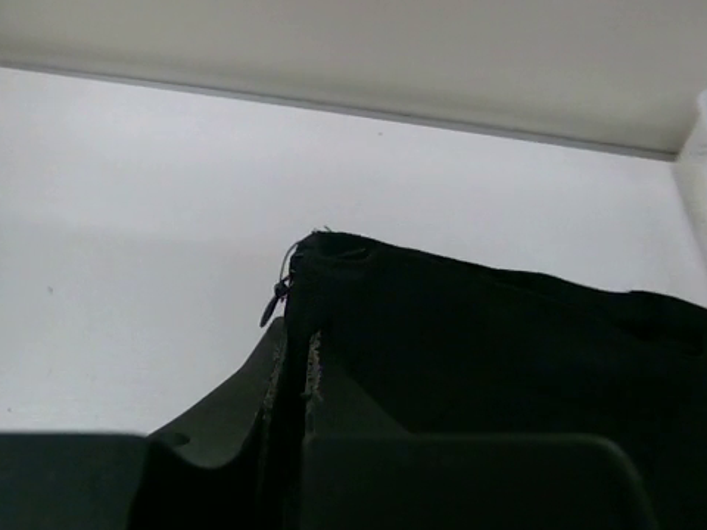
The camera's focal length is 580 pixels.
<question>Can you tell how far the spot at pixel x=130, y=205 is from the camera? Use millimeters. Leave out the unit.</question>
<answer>602</answer>
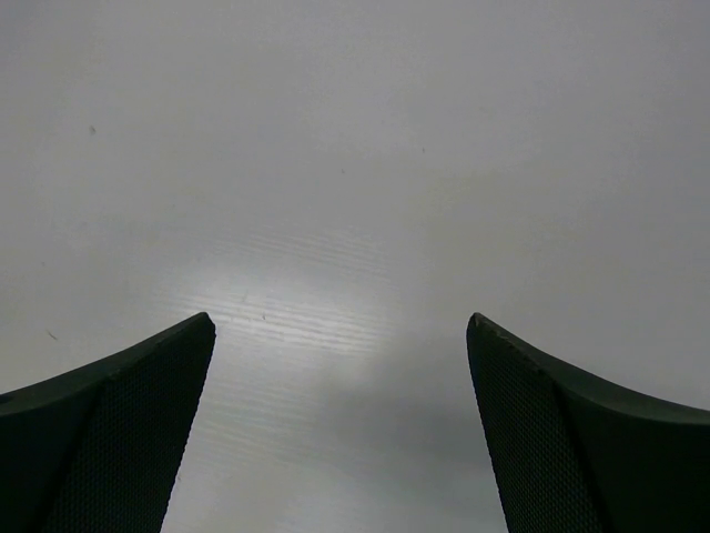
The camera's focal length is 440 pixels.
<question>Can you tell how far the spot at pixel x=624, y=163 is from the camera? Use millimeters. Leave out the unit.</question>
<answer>326</answer>
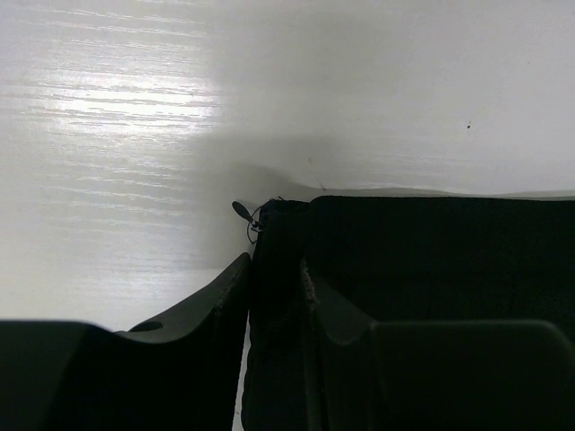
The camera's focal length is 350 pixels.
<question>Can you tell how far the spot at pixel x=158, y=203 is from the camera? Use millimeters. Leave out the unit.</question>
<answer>142</answer>
